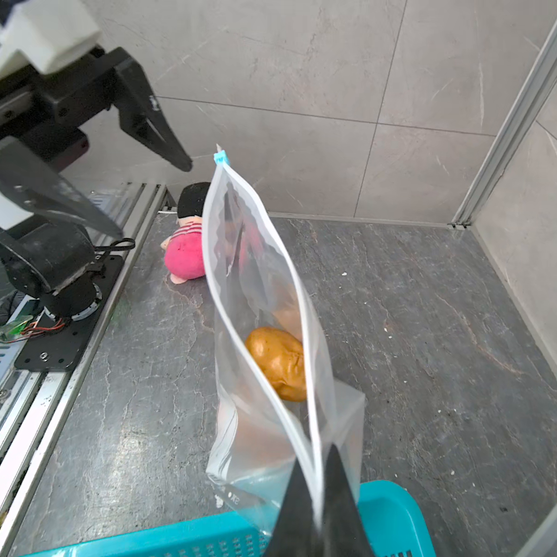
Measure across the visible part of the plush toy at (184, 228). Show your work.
True size ≈ 16.5 cm
Endpoints: (181, 282), (187, 186)
Apparent size = √((187 - 181)² + (282 - 186)²) = 96 px
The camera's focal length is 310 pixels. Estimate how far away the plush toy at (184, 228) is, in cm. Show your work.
Depth = focal length × true size / apparent size = 310 × 16.5 / 96 = 53.3 cm
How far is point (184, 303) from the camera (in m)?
0.502
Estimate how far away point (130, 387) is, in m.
0.409
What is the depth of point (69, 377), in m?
0.416
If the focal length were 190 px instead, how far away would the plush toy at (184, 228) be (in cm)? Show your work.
Depth = focal length × true size / apparent size = 190 × 16.5 / 96 = 32.7 cm
